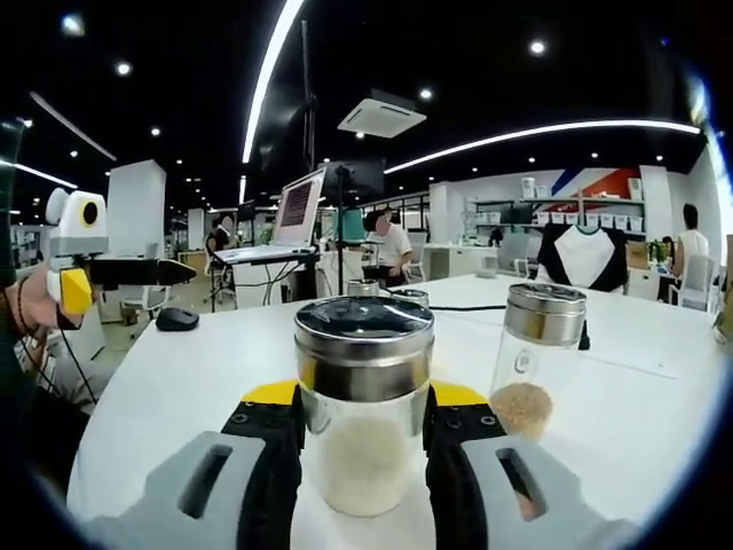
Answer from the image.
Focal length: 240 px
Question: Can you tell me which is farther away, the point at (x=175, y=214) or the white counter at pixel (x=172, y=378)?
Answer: the point at (x=175, y=214)

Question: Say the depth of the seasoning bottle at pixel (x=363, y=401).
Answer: about 7.0 centimeters

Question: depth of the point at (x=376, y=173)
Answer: about 191.3 centimeters

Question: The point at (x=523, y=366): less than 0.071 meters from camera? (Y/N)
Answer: N

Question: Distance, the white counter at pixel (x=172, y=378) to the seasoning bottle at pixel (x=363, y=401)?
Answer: about 27.3 centimeters

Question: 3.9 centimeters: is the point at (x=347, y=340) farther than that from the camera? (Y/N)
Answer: Y

